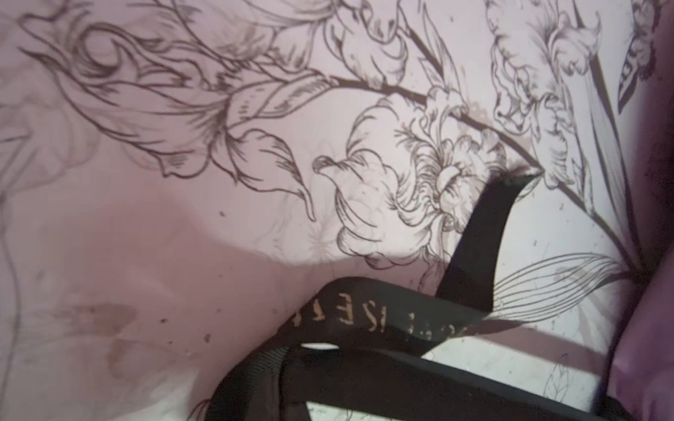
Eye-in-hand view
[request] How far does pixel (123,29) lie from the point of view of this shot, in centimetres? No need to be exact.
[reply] 8 cm
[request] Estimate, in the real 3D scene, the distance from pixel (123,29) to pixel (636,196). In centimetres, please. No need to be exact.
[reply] 34 cm
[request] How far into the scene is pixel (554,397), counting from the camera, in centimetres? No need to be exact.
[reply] 24 cm
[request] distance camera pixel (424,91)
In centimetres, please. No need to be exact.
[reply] 14 cm
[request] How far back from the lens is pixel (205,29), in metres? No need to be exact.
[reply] 0.09 m
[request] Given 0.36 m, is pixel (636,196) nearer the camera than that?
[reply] Yes
